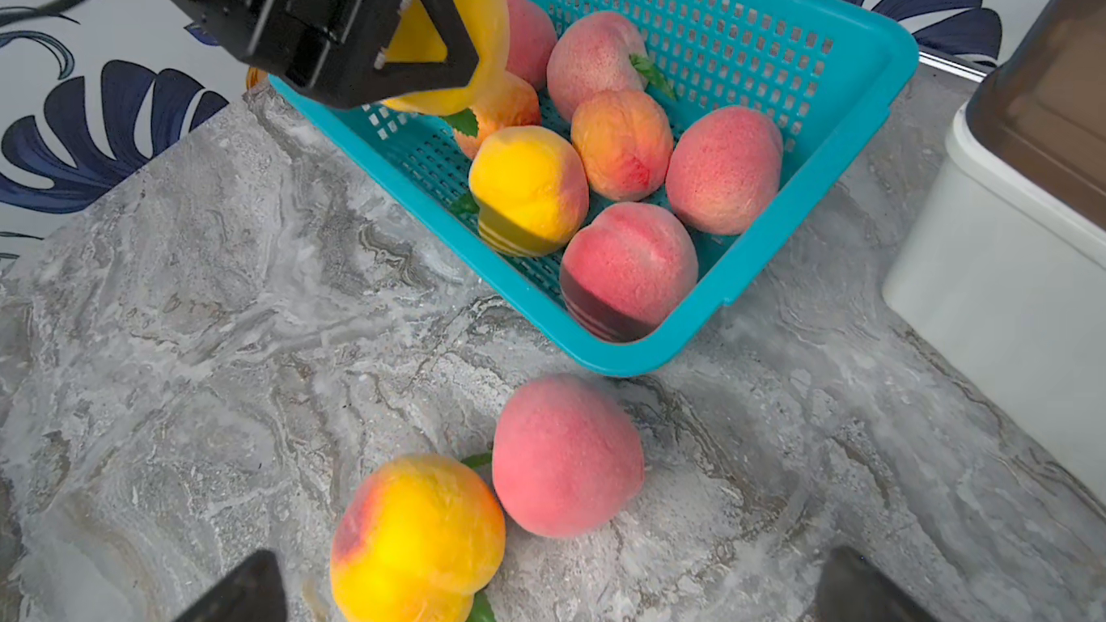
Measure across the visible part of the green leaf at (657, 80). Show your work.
Actual size: about 4.6 cm
Edge pixels: (634, 54), (674, 100)
Apparent size = sqrt((674 - 634)^2 + (100 - 54)^2) = 61 px
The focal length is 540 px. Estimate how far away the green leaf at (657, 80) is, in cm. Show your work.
Depth = focal length * actual size / apparent size = 540 * 4.6 / 61 = 40.7 cm
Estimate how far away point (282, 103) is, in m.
0.537
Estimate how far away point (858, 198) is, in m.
0.378
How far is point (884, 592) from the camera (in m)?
0.080
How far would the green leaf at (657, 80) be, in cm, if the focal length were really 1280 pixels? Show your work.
Depth = focal length * actual size / apparent size = 1280 * 4.6 / 61 = 96.5 cm
